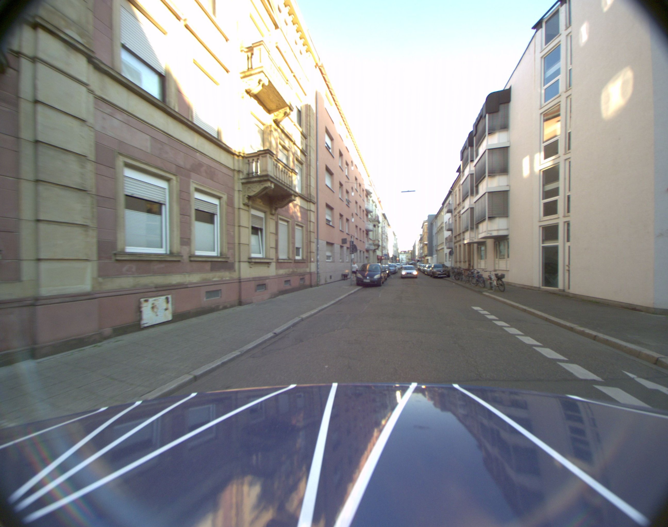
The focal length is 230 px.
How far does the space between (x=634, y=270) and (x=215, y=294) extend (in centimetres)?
1236

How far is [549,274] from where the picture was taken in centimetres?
1384

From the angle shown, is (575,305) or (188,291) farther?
(575,305)

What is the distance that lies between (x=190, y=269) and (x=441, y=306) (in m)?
8.64

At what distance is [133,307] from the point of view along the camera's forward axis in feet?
16.0

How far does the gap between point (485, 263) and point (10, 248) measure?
79.8ft

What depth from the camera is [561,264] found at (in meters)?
10.9

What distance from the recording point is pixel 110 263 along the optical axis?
180 inches

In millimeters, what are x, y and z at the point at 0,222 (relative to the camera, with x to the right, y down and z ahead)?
(-4787, -619, 3351)

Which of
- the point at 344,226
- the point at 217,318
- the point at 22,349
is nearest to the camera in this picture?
the point at 22,349

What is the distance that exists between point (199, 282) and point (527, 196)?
16.4 meters

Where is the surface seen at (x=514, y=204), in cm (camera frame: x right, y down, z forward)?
(1117, -386, 1465)

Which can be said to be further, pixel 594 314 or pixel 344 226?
pixel 344 226

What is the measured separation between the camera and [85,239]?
4.18 m

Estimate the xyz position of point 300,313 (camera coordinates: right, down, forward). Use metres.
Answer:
(-1.16, 1.58, 7.91)

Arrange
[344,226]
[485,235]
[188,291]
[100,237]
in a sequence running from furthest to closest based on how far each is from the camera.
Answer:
[344,226] → [485,235] → [188,291] → [100,237]

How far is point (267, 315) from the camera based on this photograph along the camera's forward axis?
7.43 meters

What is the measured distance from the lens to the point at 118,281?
4714 mm

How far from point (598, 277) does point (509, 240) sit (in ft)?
26.2

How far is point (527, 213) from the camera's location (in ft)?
42.6

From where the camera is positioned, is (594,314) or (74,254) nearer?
(74,254)

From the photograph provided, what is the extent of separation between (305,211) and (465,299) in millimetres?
9404

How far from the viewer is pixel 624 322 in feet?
20.7
